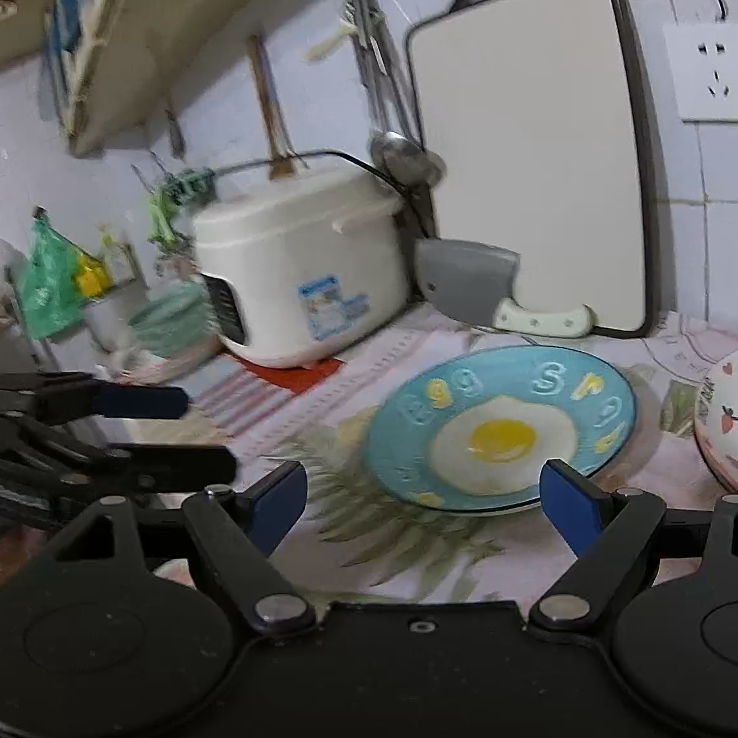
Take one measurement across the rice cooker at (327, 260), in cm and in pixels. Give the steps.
Physical size ≈ 24.1 cm
Edges: (210, 298), (397, 238)
Size in pixels = √((397 − 210)² + (298 − 238)²) = 196 px
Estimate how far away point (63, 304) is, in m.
1.325
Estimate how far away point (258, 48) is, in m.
0.679
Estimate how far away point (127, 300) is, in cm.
85.6
